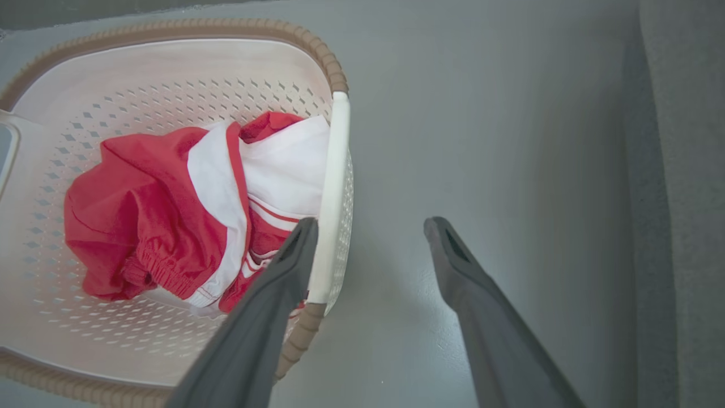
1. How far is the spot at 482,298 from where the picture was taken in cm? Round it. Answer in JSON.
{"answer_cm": 7}
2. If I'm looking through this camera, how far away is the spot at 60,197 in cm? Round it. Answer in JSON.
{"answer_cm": 24}
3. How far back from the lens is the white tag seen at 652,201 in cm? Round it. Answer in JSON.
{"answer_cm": null}
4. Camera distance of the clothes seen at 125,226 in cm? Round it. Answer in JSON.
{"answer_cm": 23}
